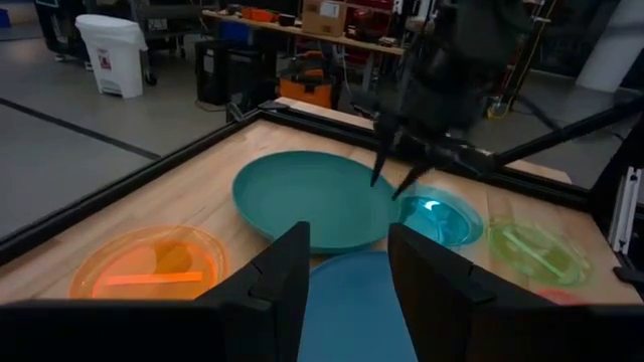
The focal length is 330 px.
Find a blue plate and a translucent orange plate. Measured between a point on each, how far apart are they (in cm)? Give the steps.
Blue plate: pixel (354, 330), depth ≈ 33.7 cm
Translucent orange plate: pixel (164, 261), depth ≈ 38.9 cm
Gap in the image plane ≈ 23.1 cm
Depth gap = 38.9 - 33.7 = 5.2 cm
Straight-line distance = sqrt(gap in the image plane^2 + depth gap^2) = sqrt(23.1^2 + 5.2^2) = 23.7 cm
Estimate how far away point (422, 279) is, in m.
0.079
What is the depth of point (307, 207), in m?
0.521
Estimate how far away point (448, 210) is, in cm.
57.0
